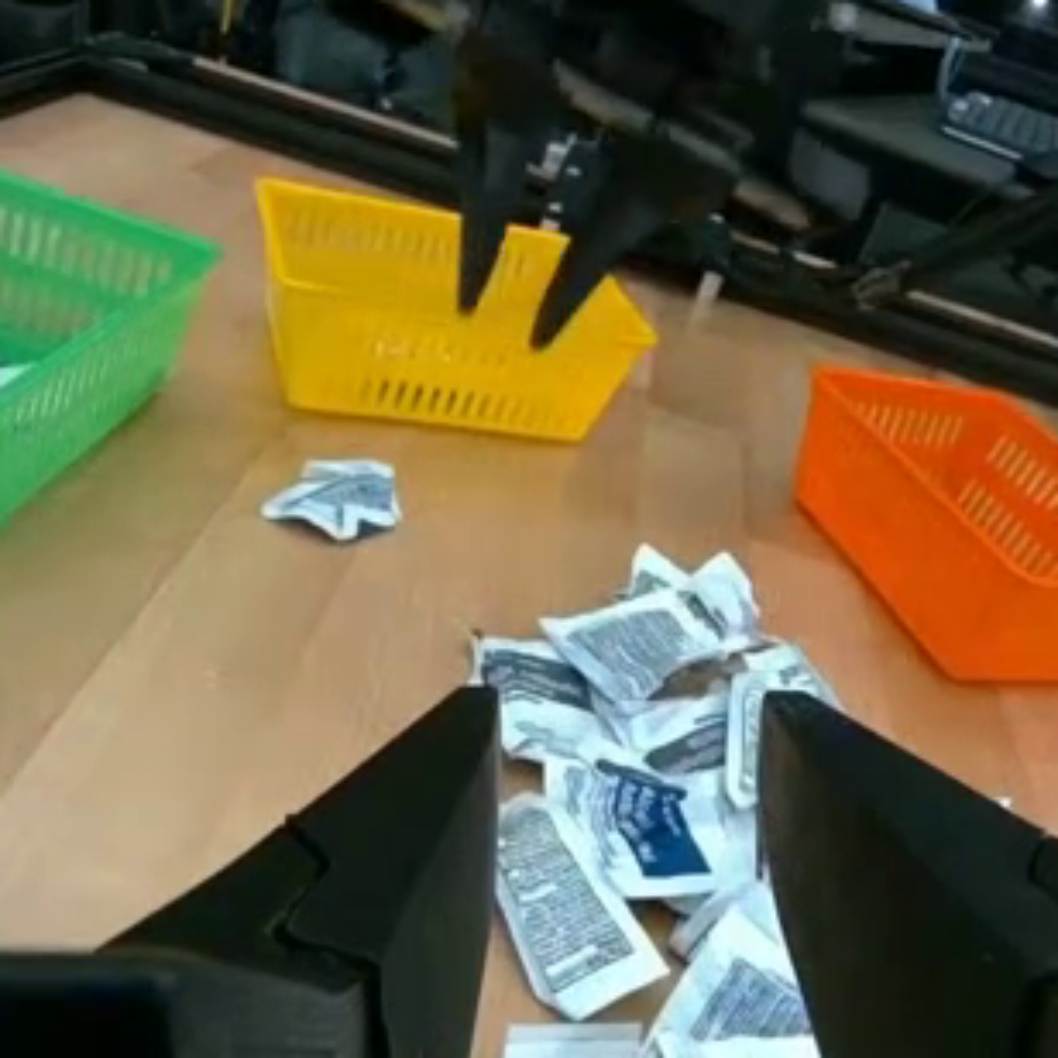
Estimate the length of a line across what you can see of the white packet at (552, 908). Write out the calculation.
Physical size ~ 2.3 cm
Edges: (514, 933), (598, 880)
Size in pixels = sqrt((598 - 514)**2 + (933 - 880)**2) = 99 px
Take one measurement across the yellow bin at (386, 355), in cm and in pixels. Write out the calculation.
Physical size ~ 14.2 cm
Edges: (271, 290), (636, 357)
Size in pixels = sqrt((636 - 271)**2 + (357 - 290)**2) = 371 px
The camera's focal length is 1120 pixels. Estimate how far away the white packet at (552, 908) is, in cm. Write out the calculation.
Depth = focal length * physical size / size in pixels = 1120 * 2.3 / 99 = 26.0 cm
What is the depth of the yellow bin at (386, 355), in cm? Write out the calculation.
Depth = focal length * physical size / size in pixels = 1120 * 14.2 / 371 = 42.9 cm
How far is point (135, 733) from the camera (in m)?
0.27
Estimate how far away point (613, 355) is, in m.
0.44
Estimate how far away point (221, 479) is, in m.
0.37
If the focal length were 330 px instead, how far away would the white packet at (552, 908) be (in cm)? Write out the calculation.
Depth = focal length * physical size / size in pixels = 330 * 2.3 / 99 = 7.7 cm
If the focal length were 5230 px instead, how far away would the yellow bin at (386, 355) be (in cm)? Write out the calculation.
Depth = focal length * physical size / size in pixels = 5230 * 14.2 / 371 = 200.2 cm
